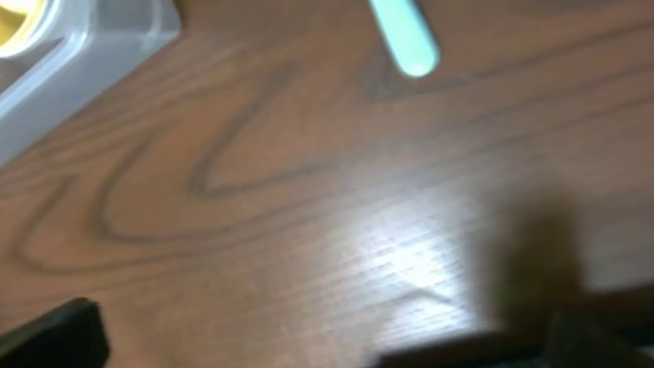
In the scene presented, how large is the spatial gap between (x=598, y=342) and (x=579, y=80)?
0.195 m

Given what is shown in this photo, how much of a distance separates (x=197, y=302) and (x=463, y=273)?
7.42 inches

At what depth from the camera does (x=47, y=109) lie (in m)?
0.276

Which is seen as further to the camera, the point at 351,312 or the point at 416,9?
the point at 351,312

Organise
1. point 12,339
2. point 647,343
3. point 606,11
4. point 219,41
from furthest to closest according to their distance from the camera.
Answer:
point 219,41
point 647,343
point 606,11
point 12,339

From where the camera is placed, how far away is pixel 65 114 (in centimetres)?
31.5

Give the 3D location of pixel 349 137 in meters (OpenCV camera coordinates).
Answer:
(0.013, -0.027, 0.281)

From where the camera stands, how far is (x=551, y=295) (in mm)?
271

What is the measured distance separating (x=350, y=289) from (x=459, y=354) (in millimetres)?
77

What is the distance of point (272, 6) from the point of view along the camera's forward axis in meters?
0.274

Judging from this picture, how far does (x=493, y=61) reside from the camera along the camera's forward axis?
0.814ft

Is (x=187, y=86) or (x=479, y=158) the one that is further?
(x=187, y=86)

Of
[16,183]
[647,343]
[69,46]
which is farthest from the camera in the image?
[16,183]

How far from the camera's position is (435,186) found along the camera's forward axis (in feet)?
0.900

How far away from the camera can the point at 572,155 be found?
0.249m

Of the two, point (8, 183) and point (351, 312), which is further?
point (8, 183)

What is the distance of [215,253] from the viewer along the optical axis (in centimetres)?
33.1

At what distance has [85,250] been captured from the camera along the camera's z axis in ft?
1.201

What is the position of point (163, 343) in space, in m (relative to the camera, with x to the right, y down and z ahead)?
(-0.125, 0.122, 0.367)

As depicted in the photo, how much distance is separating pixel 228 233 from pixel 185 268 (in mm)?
48

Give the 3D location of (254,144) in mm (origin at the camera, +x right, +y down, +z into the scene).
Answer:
(-46, -25, 301)

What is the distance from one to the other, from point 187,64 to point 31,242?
211 mm

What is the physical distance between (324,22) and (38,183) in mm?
257
